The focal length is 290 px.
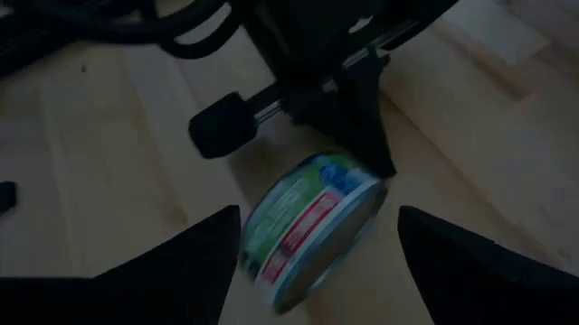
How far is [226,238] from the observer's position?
0.276 ft

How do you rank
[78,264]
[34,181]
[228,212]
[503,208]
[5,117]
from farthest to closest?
1. [5,117]
2. [34,181]
3. [78,264]
4. [503,208]
5. [228,212]

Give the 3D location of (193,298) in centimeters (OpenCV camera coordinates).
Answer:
(-2.2, 3.0, 6.5)

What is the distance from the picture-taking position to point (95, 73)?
309 millimetres

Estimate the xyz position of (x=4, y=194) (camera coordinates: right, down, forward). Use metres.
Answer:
(-0.250, 0.026, 0.253)

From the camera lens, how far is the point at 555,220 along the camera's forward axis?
17.8 cm

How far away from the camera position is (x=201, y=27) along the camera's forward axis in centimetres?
31.0

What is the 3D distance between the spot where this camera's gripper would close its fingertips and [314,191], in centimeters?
2.5

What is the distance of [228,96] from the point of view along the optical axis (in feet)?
0.605

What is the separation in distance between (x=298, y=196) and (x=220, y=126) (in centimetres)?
7.3

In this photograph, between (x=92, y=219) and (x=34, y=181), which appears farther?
(x=34, y=181)

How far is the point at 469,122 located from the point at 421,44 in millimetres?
84

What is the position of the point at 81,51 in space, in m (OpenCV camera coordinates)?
(-0.238, -0.128, 0.329)

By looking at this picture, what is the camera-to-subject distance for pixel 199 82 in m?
0.278

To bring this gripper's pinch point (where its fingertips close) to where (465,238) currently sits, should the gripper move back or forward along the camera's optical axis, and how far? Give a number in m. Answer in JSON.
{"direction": "back", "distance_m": 0.034}

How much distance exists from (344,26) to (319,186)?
0.076m

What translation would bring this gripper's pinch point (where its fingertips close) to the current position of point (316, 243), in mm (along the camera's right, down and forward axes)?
(0, 15, 16)

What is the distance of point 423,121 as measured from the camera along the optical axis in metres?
0.221

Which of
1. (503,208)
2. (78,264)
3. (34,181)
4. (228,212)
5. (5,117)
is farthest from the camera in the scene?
(5,117)

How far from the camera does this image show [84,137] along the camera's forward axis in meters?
0.273

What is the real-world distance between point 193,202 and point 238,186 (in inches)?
1.47

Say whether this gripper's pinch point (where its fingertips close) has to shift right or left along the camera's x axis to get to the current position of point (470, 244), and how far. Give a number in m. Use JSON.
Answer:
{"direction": "right", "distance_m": 0.033}

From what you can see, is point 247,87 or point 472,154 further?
point 247,87

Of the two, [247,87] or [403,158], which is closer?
[403,158]

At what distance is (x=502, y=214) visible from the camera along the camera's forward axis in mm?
184

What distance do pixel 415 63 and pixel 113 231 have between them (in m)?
0.278

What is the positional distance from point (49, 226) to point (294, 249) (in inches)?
9.07
